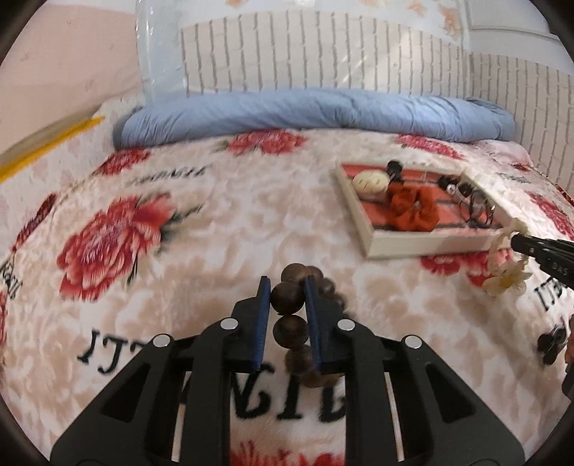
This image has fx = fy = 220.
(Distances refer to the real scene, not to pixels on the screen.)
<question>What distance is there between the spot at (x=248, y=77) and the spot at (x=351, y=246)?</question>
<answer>Best guess: 112.1 cm.</answer>
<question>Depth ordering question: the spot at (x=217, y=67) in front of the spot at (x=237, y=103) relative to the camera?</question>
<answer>no</answer>
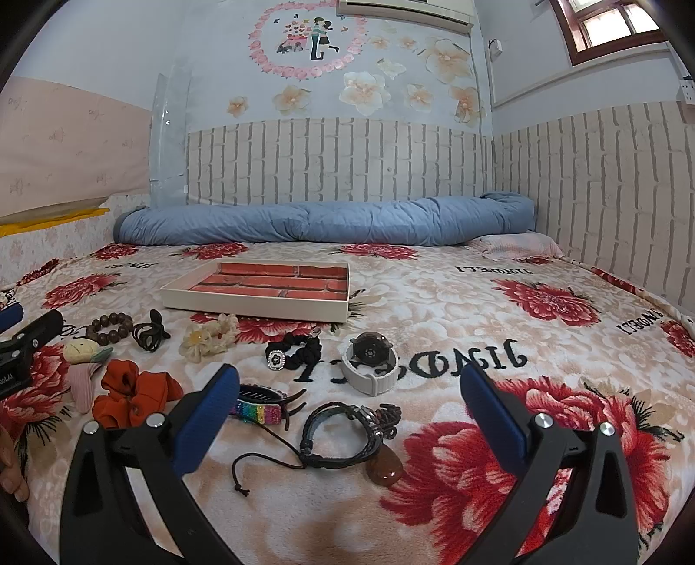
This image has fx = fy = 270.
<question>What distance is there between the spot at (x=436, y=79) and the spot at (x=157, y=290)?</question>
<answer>Best guess: 169.3 cm.</answer>
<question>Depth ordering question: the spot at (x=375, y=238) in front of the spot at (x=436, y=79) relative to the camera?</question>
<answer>yes</answer>
